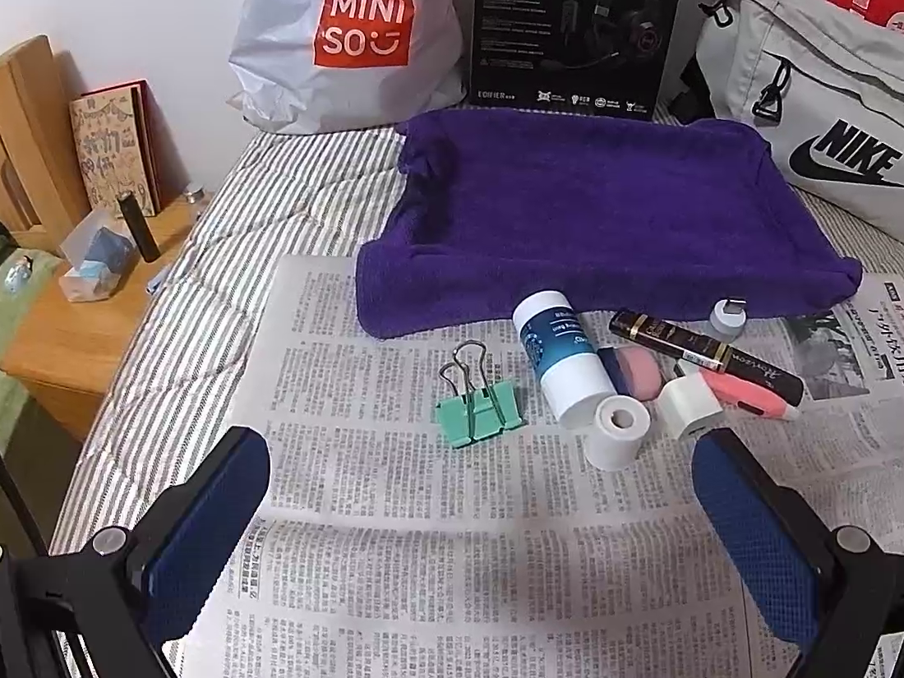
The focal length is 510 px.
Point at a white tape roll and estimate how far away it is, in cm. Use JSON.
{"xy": [611, 445], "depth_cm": 23.7}
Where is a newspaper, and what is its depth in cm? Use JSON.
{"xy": [500, 612], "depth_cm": 19.1}
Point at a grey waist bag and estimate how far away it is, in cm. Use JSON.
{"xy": [866, 118], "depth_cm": 37.5}
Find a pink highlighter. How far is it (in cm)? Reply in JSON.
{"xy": [734, 393], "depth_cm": 27.5}
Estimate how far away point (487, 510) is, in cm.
23.1
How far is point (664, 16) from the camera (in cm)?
44.3
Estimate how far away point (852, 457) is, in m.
0.243
